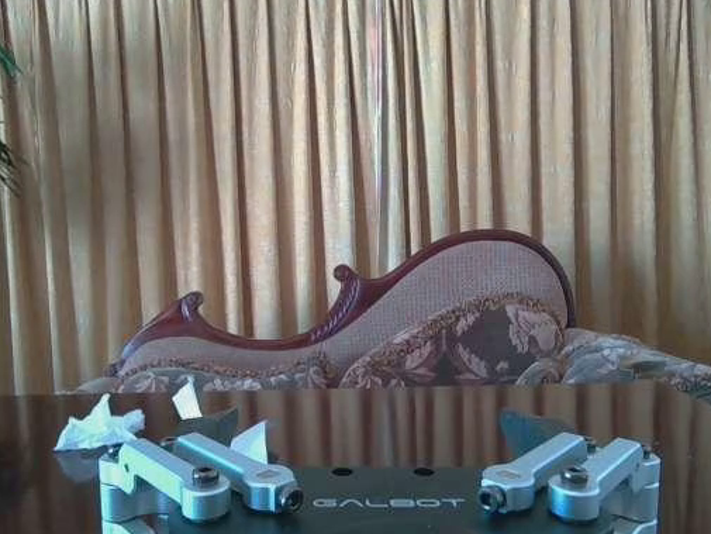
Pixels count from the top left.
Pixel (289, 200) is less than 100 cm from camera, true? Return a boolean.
False
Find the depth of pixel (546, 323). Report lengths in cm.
Around 170.6 cm.
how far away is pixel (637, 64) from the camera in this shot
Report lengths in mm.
Around 2504 mm.
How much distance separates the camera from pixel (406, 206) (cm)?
Around 252.6 cm.
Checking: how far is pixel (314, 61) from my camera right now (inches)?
Around 99.3 in.
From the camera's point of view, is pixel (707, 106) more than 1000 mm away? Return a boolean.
True
